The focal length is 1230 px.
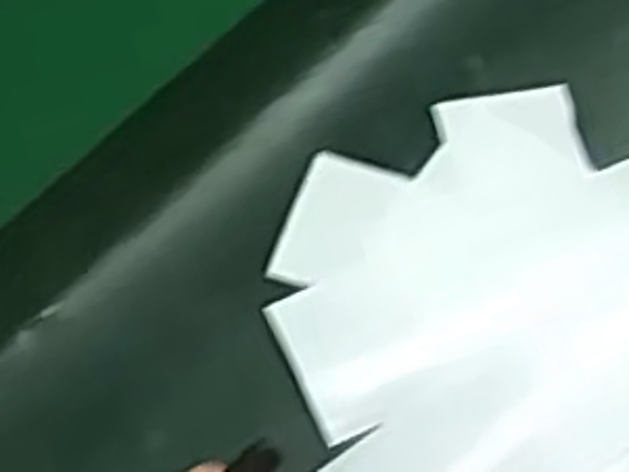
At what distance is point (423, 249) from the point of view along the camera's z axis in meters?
0.515

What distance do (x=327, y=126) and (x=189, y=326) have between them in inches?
4.47

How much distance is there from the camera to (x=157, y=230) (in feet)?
1.618

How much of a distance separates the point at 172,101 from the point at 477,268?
14.8cm

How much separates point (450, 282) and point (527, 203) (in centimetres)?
5.0

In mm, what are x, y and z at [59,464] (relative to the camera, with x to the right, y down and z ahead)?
(-92, 82, 450)

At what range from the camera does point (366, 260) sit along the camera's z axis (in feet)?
1.682

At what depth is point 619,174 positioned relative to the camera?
53.2cm

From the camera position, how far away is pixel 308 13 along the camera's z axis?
56.1 centimetres

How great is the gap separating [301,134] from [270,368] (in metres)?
0.108

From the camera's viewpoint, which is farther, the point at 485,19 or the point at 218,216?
the point at 485,19

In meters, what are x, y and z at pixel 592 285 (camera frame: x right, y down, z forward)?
(0.116, 0.020, 0.512)

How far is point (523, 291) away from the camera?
511 mm

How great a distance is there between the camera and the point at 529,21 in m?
0.558

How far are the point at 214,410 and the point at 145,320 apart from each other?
44 millimetres

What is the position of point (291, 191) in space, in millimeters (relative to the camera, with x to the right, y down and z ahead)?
(-9, -19, 517)

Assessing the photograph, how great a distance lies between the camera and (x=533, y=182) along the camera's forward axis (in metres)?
0.531

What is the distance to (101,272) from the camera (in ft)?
1.595

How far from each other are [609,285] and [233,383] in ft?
0.534
